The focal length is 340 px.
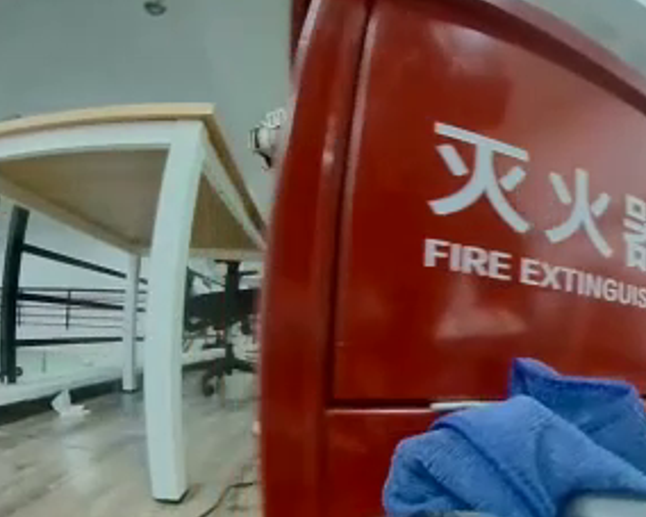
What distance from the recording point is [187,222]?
673 millimetres

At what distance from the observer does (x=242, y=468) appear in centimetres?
74.5

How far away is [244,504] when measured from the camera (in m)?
0.554

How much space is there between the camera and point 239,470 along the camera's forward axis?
730mm
